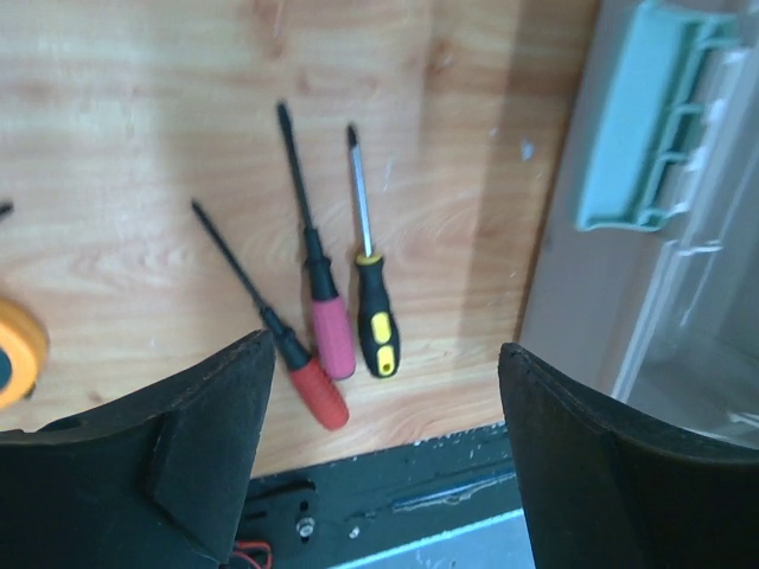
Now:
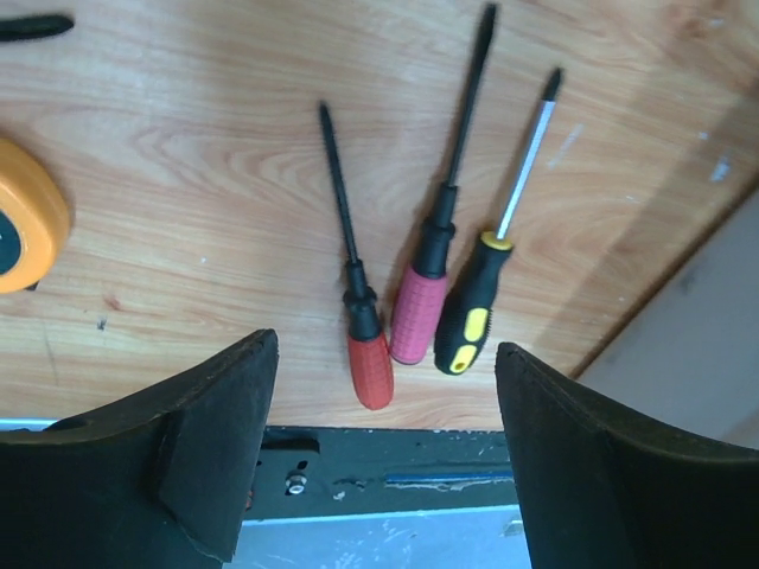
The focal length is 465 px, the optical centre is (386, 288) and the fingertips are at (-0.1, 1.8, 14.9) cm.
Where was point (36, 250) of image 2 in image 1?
[22, 367]
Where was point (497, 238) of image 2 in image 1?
[367, 255]
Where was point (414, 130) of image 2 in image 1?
[267, 200]
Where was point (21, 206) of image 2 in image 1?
[5, 336]
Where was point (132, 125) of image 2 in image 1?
[69, 259]
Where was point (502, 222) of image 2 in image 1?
[365, 241]
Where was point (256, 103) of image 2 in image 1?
[148, 217]
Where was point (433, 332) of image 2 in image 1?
[355, 347]
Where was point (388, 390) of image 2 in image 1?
[339, 408]
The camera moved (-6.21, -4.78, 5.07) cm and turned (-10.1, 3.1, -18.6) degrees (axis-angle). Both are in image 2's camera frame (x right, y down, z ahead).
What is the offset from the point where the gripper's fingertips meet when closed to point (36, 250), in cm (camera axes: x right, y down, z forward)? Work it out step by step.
Same point in image 1: (22, 367)
Lens distortion: small
Corrected for the turn = (22, 367) rotated by (10.1, -3.1, 18.6) degrees = (-17, 157)
Shift in y = 157 - 250 = -93 px
Pixels from centre = 157 - 288 = -131 px
Depth = (focal length × move down - pixels from centre × move ahead) / shift = (465 × (-4.78) - (-131) × 5.07) / (-93) = (-2222.7 - (-664.17)) / (-93) = -1558.53 / (-93) = 16.8 cm
Right of the camera ≈ -12.9 cm
Down from the camera ≈ -1.4 cm
Offset = (right, down, depth) - fingertips = (-12.9, -1.4, 16.8) - (-0.1, 1.8, 14.9) = (-12.8, -3.2, 1.9) cm
Would the fingertips close on that exact spot? no
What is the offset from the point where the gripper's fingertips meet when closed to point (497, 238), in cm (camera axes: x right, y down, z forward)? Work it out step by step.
Same point in image 1: (367, 255)
Lens distortion: small
Corrected for the turn = (367, 255) rotated by (10.1, -3.1, 18.6) degrees = (367, 163)
Shift in x = 367 - 497 = -130 px
Pixels from centre = 367 - 386 = -19 px
Depth = (focal length × move right - pixels from centre × move ahead) / shift = (465 × (-6.21) - (-19) × 5.07) / (-130) = (-2887.65 - (-96.33)) / (-130) = -2791.32 / (-130) = 21.5 cm
Right of the camera = (x - centre x) × depth / focal length = (497 - 386) × 21.5 / 465 = 5.1 cm
Down from the camera = (y - centre y) × depth / focal length = (238 - 288) × 21.5 / 465 = -2.3 cm
Offset = (right, down, depth) - fingertips = (5.1, -2.3, 21.5) - (-0.1, 1.8, 14.9) = (5.2, -4.1, 6.6) cm
Would the fingertips close on that exact spot? no
